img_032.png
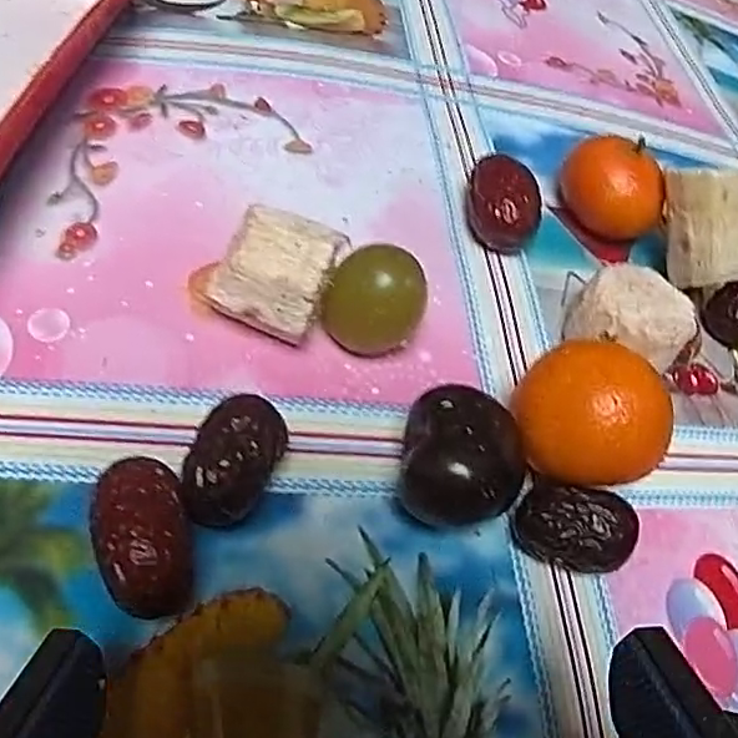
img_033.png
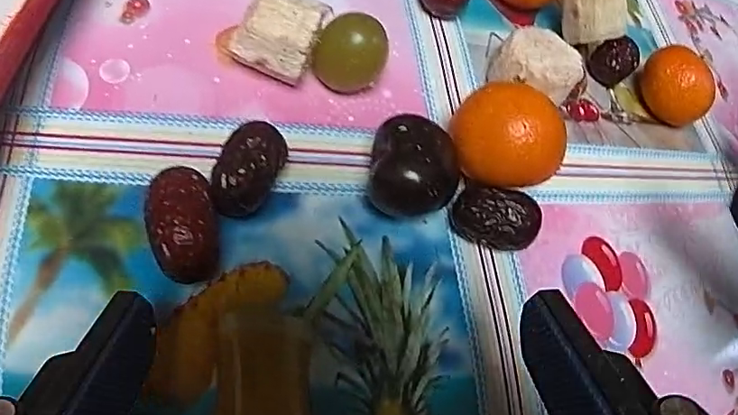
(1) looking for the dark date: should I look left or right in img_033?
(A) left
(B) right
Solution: (A) left
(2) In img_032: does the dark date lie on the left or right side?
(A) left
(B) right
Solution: (A) left
